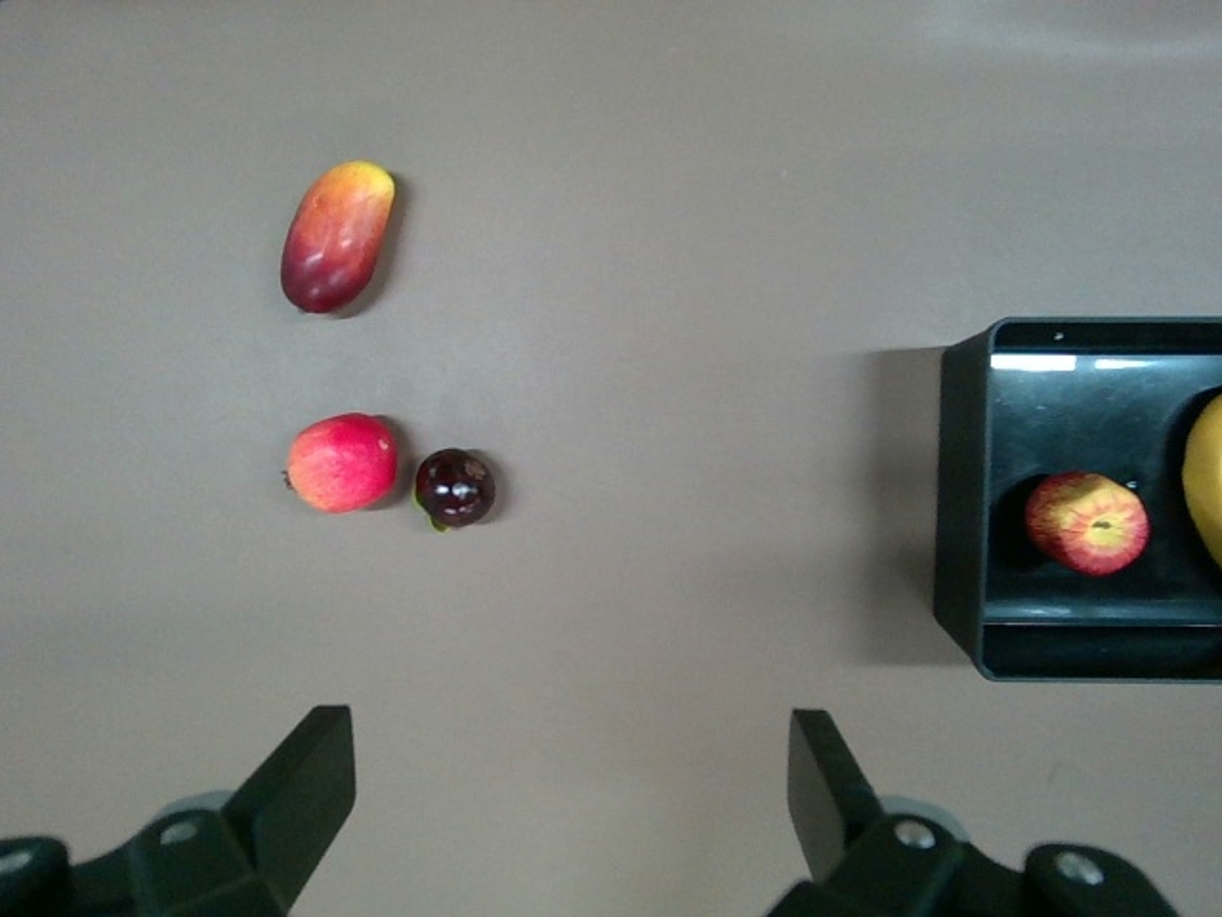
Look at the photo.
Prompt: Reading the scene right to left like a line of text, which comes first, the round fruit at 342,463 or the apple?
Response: The apple.

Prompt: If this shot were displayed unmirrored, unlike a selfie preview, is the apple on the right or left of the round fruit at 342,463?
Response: Right.

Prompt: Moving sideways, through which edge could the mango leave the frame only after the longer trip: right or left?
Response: Right.

